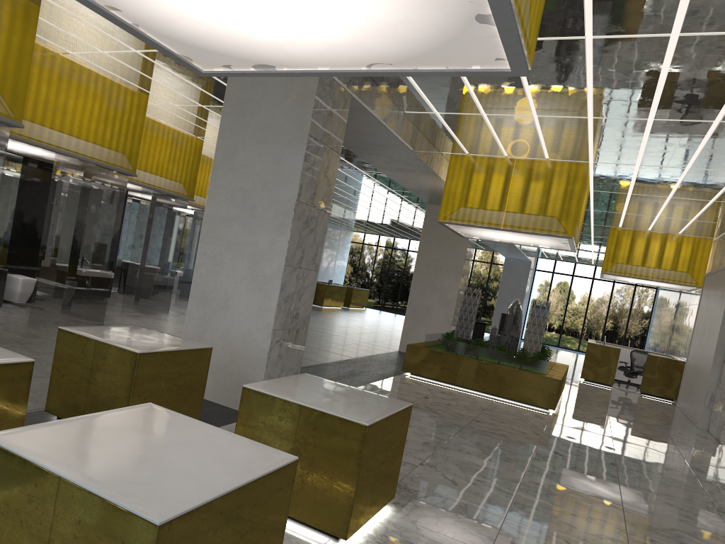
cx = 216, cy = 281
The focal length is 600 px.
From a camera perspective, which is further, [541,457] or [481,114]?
[481,114]

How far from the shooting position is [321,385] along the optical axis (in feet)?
21.7

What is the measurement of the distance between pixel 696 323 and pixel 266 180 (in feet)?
62.1

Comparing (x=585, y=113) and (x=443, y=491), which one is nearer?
(x=443, y=491)

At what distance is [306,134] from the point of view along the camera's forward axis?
9.08 meters

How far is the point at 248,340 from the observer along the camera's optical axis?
943cm

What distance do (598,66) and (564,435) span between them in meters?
7.23

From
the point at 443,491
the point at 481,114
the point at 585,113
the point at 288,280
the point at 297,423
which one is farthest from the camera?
the point at 481,114

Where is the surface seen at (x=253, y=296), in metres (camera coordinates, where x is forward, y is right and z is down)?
(9.42, 0.58, 0.24)

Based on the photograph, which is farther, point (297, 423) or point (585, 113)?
point (585, 113)

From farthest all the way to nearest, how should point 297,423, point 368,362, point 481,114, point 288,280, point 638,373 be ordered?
1. point 638,373
2. point 368,362
3. point 481,114
4. point 288,280
5. point 297,423

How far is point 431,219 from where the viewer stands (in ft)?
70.3

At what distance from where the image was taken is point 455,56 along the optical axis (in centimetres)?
451

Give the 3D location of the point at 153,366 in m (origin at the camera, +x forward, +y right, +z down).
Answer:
(6.92, -0.71, 0.98)

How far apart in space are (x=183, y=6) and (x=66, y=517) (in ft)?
11.8

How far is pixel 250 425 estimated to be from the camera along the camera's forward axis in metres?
5.87

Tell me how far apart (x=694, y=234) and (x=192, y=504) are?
970 inches

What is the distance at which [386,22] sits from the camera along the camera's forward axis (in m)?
4.14

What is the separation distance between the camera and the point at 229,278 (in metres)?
9.65

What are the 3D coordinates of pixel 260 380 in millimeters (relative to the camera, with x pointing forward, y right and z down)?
(9281, 678, 1528)

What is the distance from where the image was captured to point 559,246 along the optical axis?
1635 cm

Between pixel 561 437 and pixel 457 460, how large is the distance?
4.45 metres

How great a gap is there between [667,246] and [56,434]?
25.2 metres
